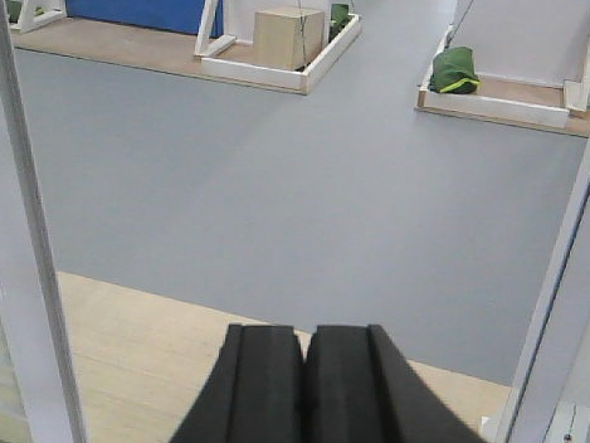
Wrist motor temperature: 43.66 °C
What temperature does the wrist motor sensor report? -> The wrist motor sensor reports 43.66 °C.
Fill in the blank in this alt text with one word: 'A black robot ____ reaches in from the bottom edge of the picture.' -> gripper
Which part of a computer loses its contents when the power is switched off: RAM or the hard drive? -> RAM
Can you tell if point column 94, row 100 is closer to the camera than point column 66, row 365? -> no
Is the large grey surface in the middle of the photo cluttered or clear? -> The large grey surface is clear.
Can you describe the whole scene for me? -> A broad, plain grey surface fills the middle of the view, with pale wood-coloured strips along its near and far sides. White posts stand at the left and right, and a tan box and a dark green bundle sit on white-edged frames at the far side. Black gripper fingers show at the bottom.
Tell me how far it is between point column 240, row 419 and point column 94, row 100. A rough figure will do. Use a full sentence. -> The vector from point column 240, row 419 to point column 94, row 100 has a length of 2867 millimeters.
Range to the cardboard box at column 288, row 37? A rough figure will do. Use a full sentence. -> By my estimate, the cardboard box at column 288, row 37 is 2858 millimeters from the camera.
